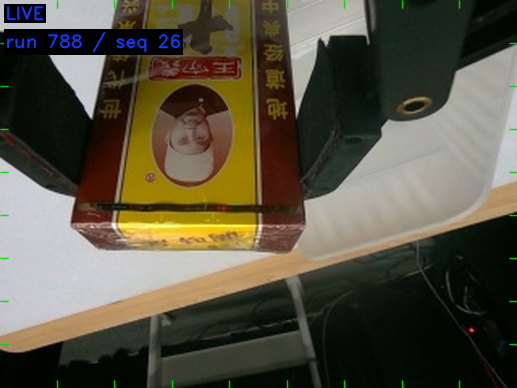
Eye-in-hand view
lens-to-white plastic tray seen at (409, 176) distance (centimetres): 27.8
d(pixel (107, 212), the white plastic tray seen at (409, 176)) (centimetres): 24.8
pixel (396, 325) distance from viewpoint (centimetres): 139.2
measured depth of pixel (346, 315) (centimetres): 164.3
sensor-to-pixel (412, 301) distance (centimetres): 150.5
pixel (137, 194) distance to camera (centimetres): 8.3
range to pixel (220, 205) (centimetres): 8.4
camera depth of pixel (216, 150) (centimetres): 8.9
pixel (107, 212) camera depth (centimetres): 8.1
